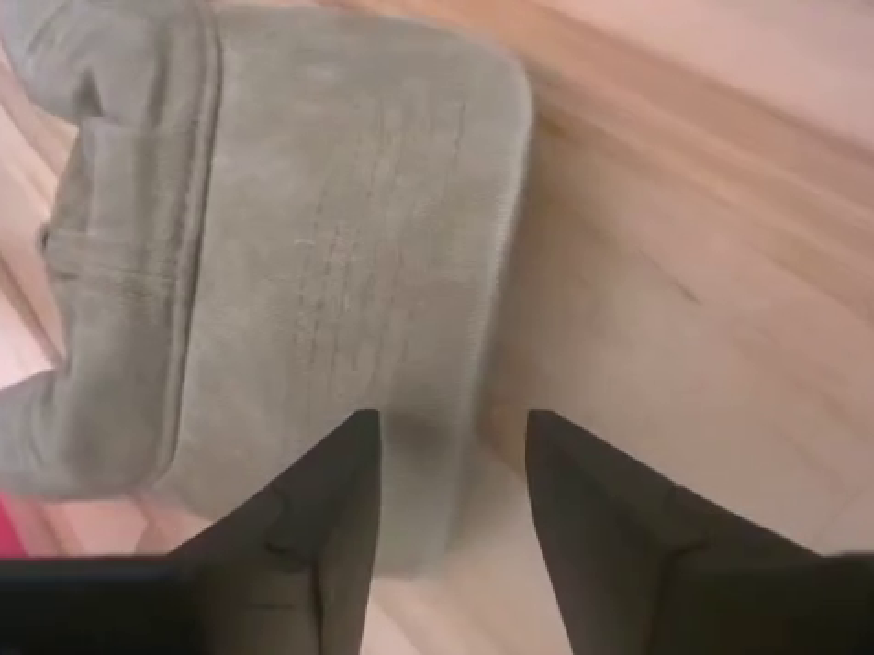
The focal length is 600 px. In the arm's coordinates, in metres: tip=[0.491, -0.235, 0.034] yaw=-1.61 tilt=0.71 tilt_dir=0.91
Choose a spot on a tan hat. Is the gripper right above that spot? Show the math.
Tan hat: at (280, 235)
Where the gripper would land: (539, 417)
Error right in the image: about -0.041 m
Error up in the image: about 0.040 m
Image right, in the arm's axes = (cos(yaw), sin(yaw)) = (cos(-1.61), sin(-1.61)) = (-0.039, -0.999)
Image up, in the arm's axes = (-sin(yaw), cos(yaw)) = (0.999, -0.039)
Move = error right * image right + error up * image up = -0.041 * (-0.039, -0.999) + 0.040 * (0.999, -0.039) = (0.042, 0.039) m
New position = tip + move = (0.491, -0.235) + (0.042, 0.039) = (0.533, -0.196) m
Distance to move = sqrt(0.042^2 + 0.039^2) = 0.057 m
Lined up (within 0.02 m)? 0.057 >= 0.02, so no
